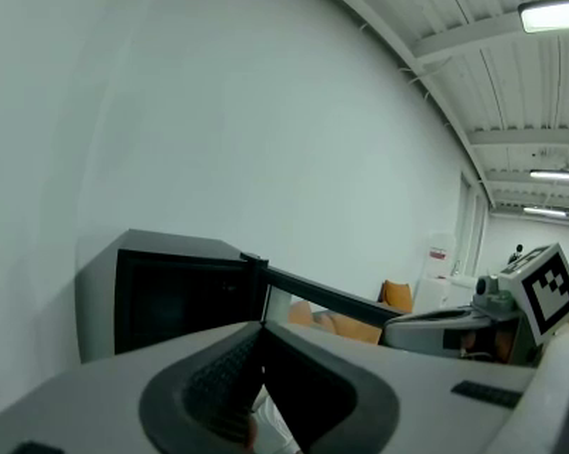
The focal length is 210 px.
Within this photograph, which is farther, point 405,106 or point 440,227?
point 440,227

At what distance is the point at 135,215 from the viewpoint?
0.680 meters

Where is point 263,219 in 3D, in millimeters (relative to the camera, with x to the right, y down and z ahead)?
(-96, -33, 1000)

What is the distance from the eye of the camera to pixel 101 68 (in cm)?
47.3

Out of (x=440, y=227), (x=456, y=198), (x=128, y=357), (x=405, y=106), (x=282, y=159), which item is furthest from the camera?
(x=456, y=198)

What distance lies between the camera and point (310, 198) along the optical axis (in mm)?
1143

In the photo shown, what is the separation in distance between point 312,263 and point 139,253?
3.098 feet

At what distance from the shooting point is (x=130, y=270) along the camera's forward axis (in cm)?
41.0

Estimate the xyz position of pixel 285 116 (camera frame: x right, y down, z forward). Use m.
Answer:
(0.012, -0.546, 0.987)

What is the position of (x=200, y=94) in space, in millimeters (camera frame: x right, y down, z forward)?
(-335, -550, 744)

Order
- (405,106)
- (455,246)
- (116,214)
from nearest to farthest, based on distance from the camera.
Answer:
(116,214), (405,106), (455,246)

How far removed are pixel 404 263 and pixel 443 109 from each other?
5.719 ft

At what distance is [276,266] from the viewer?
107.9cm

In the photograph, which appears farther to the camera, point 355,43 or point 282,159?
point 355,43

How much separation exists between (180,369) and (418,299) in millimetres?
2610

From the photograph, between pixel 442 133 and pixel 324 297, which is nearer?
pixel 324 297

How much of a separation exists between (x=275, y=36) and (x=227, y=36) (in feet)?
0.918

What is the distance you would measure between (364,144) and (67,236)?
1.624m

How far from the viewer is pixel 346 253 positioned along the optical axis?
4.520ft

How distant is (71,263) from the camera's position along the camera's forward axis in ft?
1.676

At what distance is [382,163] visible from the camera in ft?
4.923

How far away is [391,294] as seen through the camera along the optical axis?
1.659 meters

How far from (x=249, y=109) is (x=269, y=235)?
1.962 ft
